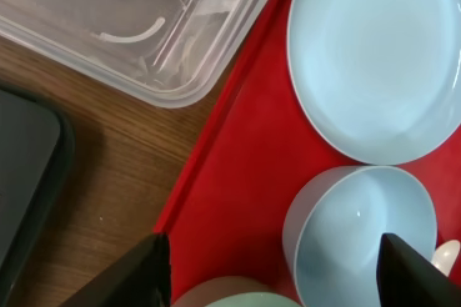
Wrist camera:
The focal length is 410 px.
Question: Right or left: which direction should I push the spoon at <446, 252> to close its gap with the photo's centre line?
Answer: left

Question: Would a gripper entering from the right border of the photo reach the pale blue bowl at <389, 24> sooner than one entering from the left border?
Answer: yes

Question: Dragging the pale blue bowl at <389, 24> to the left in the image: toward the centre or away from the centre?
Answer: toward the centre

